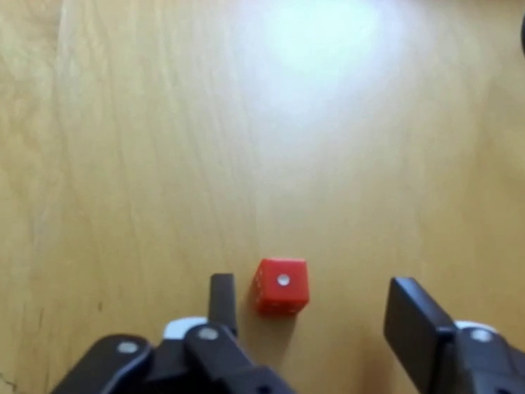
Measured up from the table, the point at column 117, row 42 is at 0 mm.
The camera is 170 mm above the table.
